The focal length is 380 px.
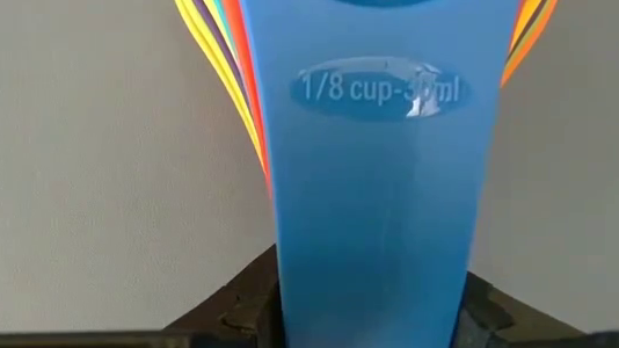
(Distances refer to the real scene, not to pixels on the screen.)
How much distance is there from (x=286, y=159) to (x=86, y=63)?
9.8 centimetres

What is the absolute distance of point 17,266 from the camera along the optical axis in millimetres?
123

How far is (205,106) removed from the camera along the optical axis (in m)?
0.126

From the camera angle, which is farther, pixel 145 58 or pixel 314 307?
pixel 145 58

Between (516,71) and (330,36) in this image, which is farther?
(516,71)

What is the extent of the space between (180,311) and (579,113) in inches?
6.11

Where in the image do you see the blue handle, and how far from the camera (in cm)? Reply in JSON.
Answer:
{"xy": [373, 225], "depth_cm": 6.5}

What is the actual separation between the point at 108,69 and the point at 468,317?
0.415 ft

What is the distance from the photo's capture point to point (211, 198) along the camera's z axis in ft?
0.414

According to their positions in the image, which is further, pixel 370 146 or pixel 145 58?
pixel 145 58

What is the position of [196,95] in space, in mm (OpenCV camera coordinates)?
(-38, -26, 126)

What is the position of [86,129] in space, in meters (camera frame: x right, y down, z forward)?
(-0.074, -0.015, 0.124)

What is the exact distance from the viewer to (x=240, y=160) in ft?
0.415

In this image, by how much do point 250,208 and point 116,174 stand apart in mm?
46

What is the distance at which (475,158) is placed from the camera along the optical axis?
0.201ft

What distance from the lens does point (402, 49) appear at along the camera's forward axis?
58 millimetres

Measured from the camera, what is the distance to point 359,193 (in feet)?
0.209

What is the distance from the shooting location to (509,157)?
0.428 feet
